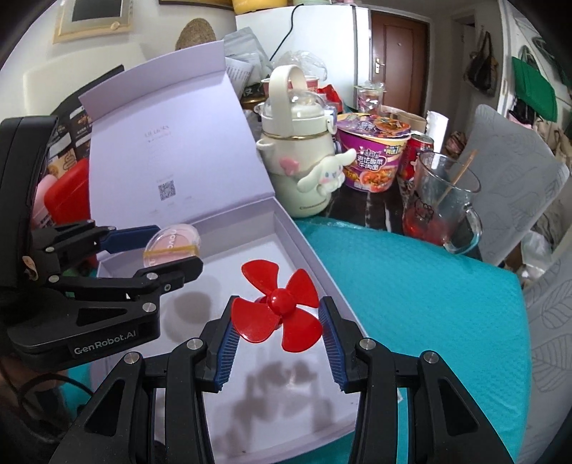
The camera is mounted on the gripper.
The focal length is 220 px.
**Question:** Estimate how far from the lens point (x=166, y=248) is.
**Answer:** 16.1 centimeters.

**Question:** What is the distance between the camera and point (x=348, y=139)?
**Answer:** 28.0 centimeters.

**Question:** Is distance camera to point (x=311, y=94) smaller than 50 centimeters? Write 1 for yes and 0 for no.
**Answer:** 1

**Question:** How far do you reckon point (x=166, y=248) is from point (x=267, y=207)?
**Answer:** Around 11.8 centimeters, point to point.

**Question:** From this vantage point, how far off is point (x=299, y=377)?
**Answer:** Point (x=299, y=377) sits about 15.9 centimeters away.

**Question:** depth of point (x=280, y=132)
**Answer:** 20.9 centimeters from the camera.

